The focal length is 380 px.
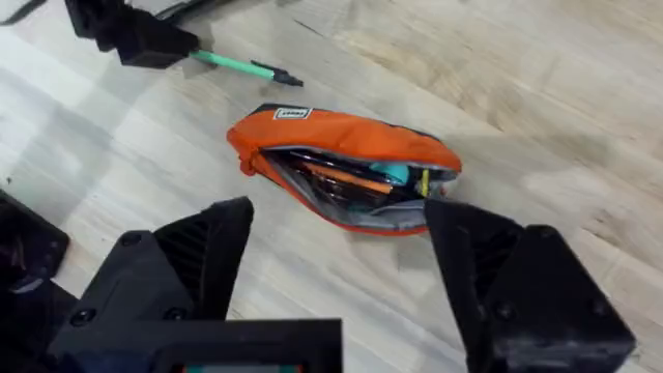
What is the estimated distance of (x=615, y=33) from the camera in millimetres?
359

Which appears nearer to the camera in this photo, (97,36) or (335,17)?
(97,36)

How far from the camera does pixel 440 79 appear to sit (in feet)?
1.290

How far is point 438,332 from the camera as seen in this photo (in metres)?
0.417

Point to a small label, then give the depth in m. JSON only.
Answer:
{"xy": [292, 113], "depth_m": 0.377}

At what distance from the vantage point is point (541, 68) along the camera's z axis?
0.374 m

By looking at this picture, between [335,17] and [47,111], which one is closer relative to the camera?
[335,17]

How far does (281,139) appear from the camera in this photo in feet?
1.099

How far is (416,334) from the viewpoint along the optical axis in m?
0.422

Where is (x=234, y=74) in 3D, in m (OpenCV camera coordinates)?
(-0.117, -0.124, 0.437)

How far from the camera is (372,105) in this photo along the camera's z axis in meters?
0.409

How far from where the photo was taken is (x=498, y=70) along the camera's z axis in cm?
38.2

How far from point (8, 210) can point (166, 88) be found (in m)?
0.277

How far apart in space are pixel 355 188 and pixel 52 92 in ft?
1.359

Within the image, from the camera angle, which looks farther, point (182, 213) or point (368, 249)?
point (182, 213)

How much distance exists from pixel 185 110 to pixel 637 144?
480mm

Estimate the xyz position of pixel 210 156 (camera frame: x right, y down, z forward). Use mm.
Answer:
(-149, -29, 452)

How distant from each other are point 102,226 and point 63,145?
116 millimetres
